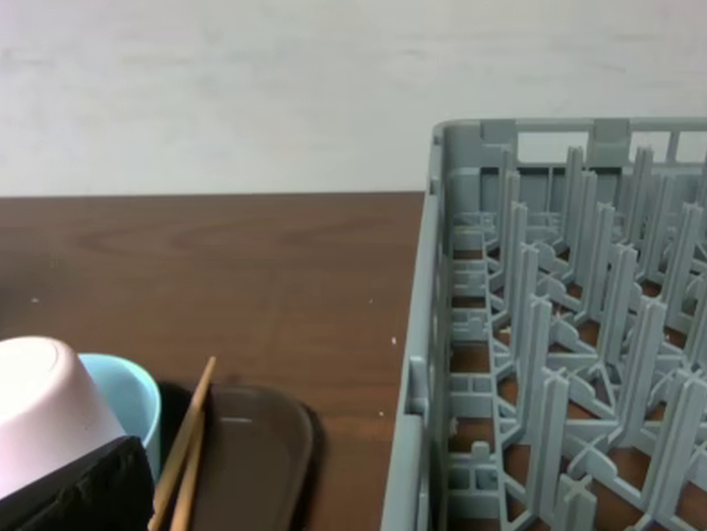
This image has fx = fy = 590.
> Quick one: is the pale round cup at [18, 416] right or left of the gripper in the frame?
left
> Would the gripper fingertips overshoot the pale round cup given a forward move of 300 mm? Return a boolean.
true
